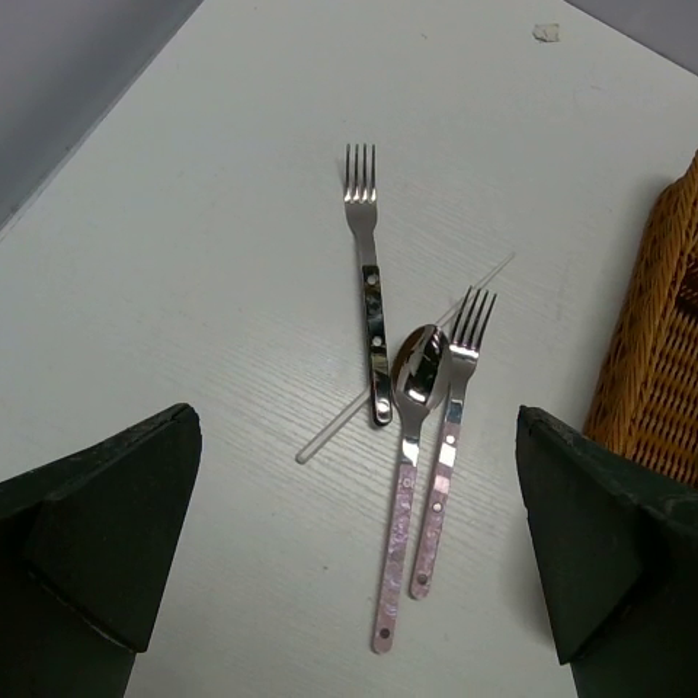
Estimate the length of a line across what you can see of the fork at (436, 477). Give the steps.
Actual size: about 22.1 cm
Edge pixels: (410, 594), (479, 289)
Size in the image = sqrt((479 - 410)^2 + (594 - 289)^2) = 313 px
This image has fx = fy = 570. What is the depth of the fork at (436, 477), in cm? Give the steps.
Depth = focal length * actual size / size in the image = 570 * 22.1 / 313 = 40.2 cm
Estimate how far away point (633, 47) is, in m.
0.546
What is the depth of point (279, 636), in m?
0.342
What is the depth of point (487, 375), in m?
0.418
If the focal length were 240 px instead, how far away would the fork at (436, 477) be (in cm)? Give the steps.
Depth = focal length * actual size / size in the image = 240 * 22.1 / 313 = 16.9 cm
